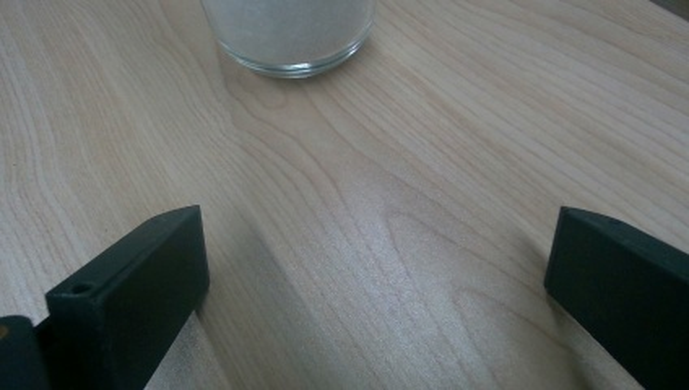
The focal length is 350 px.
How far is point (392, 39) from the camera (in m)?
0.127
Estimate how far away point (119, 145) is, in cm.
10.6
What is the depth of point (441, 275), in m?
0.089
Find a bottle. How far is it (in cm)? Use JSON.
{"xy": [288, 36], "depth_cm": 9.7}
